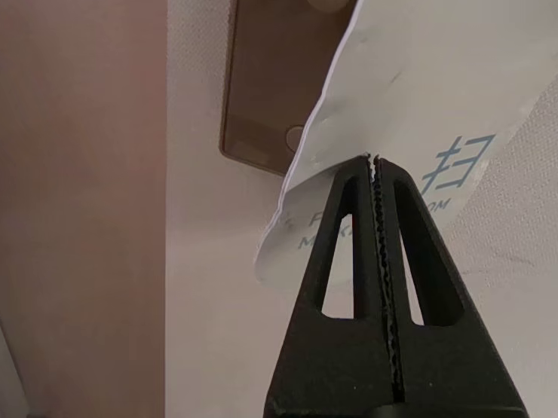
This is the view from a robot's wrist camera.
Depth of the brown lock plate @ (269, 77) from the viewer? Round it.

about 19 cm

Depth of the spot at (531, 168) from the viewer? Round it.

about 20 cm

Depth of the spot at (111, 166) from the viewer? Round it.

about 45 cm

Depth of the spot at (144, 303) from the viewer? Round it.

about 57 cm

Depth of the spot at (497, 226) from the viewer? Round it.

about 22 cm

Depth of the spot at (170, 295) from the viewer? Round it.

about 34 cm

